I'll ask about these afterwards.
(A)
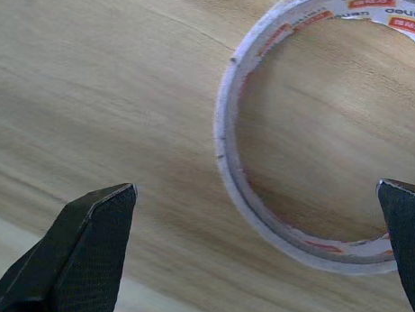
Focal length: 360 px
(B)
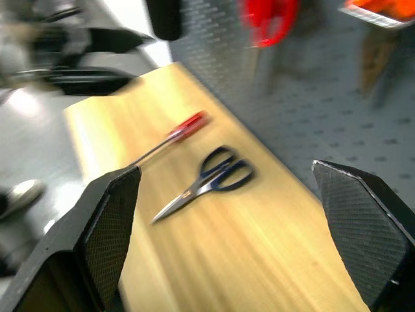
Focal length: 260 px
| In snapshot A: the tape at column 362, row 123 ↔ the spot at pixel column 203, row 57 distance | 6.2 cm |
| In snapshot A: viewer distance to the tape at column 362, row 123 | 12.6 cm |
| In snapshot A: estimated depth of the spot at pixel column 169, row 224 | 12.9 cm |
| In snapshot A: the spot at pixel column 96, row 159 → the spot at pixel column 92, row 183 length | 0.9 cm |
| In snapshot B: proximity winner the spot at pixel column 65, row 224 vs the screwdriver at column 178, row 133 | the spot at pixel column 65, row 224 |
